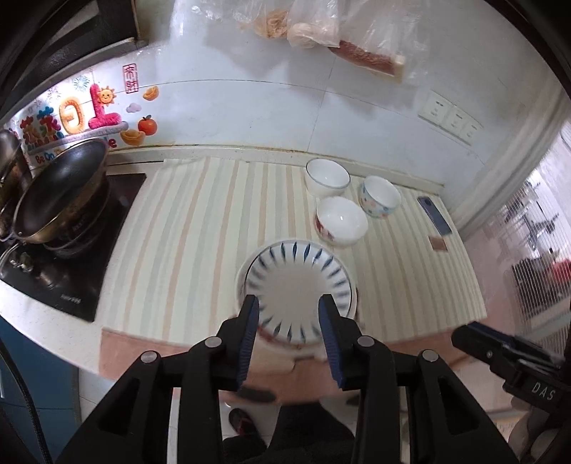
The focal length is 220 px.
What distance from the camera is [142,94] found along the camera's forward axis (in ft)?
1.142

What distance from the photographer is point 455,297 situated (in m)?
0.444

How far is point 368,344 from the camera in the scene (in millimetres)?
73

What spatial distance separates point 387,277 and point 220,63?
1.928 feet

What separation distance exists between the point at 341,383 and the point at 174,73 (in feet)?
1.852

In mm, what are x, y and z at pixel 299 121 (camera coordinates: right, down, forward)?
(31, -294, 477)

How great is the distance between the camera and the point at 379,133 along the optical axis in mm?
499

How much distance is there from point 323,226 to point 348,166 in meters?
0.283

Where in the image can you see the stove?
(71, 271)

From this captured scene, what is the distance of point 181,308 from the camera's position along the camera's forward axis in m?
0.329

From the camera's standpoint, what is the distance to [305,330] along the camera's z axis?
0.328 m

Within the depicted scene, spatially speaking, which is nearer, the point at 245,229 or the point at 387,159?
the point at 245,229

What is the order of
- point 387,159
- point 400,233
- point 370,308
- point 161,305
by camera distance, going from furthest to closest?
point 387,159, point 400,233, point 370,308, point 161,305

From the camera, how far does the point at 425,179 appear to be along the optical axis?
0.633 meters

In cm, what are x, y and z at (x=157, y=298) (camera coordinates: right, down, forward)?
(-22.8, 9.9, 32.7)

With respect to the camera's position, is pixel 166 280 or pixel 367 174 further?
pixel 367 174

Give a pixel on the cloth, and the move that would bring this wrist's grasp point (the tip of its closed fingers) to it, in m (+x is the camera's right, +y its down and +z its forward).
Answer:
[200,232], offset (-0.173, -0.055, 0.285)

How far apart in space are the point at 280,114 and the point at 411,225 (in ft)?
1.505

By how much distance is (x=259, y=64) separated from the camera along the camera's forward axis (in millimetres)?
343
